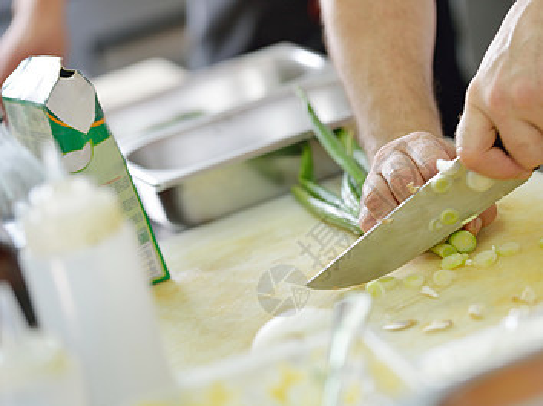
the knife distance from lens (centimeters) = 102.9
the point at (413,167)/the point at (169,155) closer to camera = point at (413,167)
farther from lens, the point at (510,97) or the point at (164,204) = point at (164,204)
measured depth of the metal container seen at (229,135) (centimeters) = 138.6
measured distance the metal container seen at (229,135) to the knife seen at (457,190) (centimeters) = 41.1
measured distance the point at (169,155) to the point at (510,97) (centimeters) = 46.0
